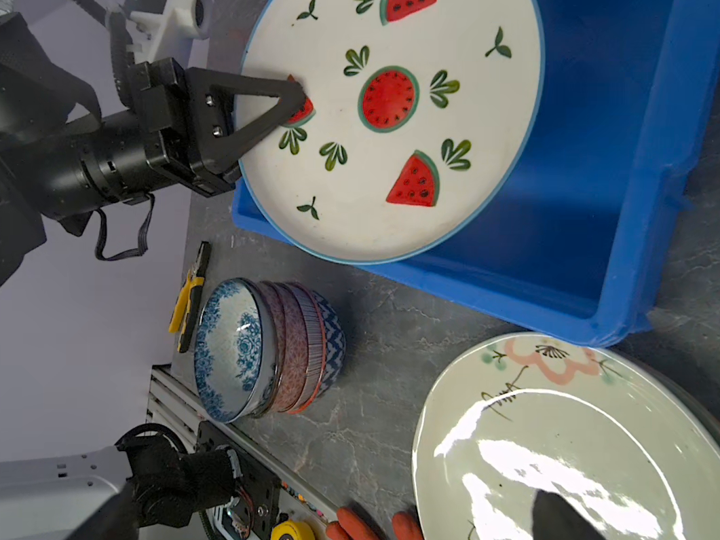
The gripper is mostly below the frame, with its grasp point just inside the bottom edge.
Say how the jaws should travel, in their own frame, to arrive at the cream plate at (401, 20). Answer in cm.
It's 4.6 centimeters right, 8.3 centimeters up and 25.9 centimeters forward in the gripper's frame.
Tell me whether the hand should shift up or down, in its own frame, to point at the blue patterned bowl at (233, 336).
Go down.
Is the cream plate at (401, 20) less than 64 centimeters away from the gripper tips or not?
yes
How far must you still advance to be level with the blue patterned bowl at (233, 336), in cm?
About 31.2 centimeters.
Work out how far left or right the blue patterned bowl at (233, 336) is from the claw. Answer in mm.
It's 96 millimeters left.
